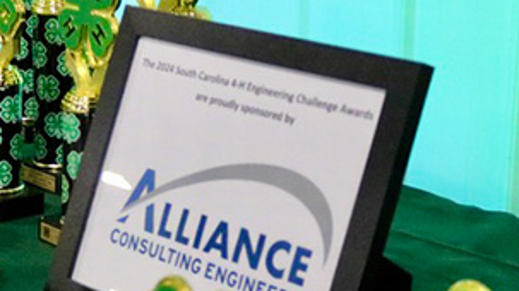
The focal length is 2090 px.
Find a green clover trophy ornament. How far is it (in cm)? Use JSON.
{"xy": [47, 29], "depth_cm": 198.7}
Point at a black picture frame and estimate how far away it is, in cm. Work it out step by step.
Position in the image: (363, 206)
Edge pixels: (89, 137), (391, 216)
Span in the image = sqrt((391 - 89)^2 + (216 - 137)^2) = 312 px
Real span ≈ 22.0 cm
Distance = focal length * real span / span in the image = 2090 * 22.0 / 312 = 147.4 cm
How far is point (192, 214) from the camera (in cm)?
157.3
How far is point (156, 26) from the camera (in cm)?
166.6
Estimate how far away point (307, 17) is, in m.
2.807
